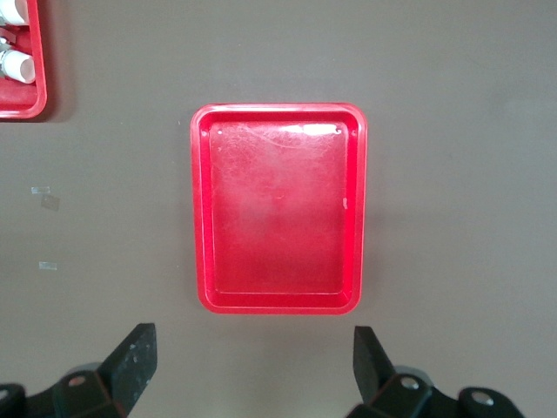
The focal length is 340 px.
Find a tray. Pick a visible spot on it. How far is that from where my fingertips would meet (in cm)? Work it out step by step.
Where the fingertips would meet: pixel (258, 333), depth ≈ 16.4 cm
Tray: pixel (279, 176), depth ≈ 54.5 cm
Forward = object depth − fingertip depth = 54.5 − 16.4 = 38.1 cm
Right of the fingertips ≈ 0.9 cm
Down from the fingertips ≈ -11.5 cm
Straight-line distance = √(forward² + right² + down²) = √(38.1² + 0.9² + (-11.5)²) = 39.8 cm
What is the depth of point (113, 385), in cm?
11.3
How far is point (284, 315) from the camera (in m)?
0.588
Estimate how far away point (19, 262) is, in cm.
58.5
